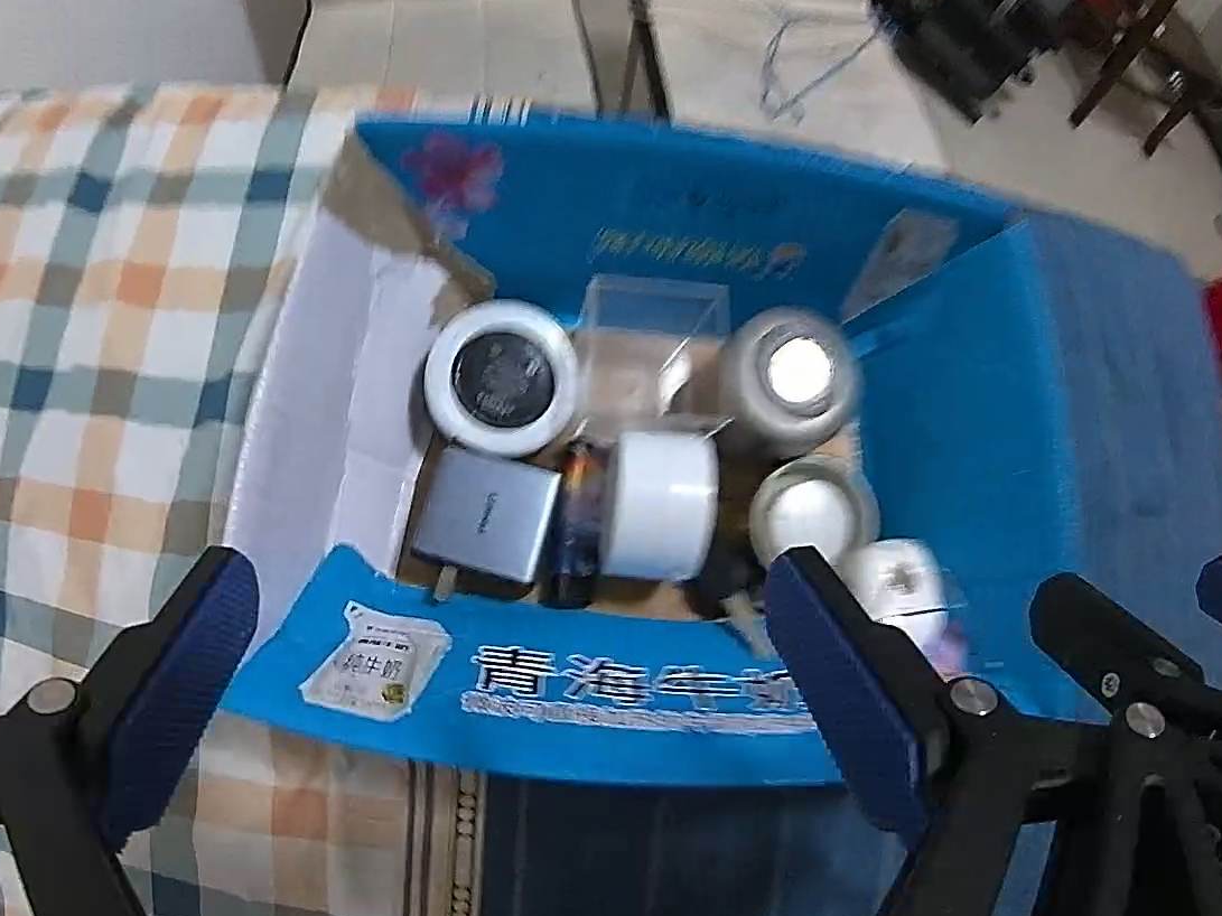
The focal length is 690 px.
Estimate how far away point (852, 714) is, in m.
0.077
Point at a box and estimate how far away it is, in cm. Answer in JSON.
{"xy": [430, 221], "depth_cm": 31.8}
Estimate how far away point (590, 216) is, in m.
0.307
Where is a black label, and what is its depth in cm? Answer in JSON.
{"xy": [504, 382], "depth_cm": 31.0}
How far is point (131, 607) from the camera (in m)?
0.297
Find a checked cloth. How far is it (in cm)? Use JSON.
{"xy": [82, 267], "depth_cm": 37.2}
